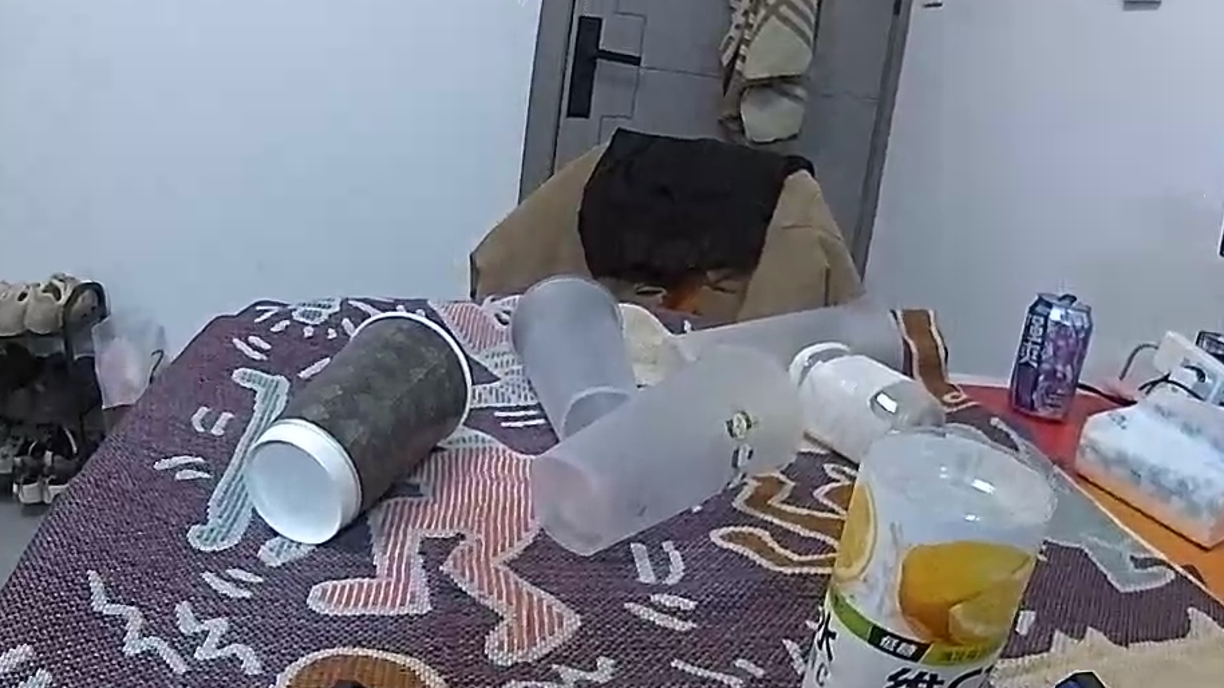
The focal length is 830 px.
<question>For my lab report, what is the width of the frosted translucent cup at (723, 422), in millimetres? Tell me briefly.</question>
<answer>The frosted translucent cup at (723, 422) is roughly 69 mm across.</answer>
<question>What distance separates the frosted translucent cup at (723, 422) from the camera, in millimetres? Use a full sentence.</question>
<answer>From where the picture was taken, the frosted translucent cup at (723, 422) is about 454 mm away.</answer>
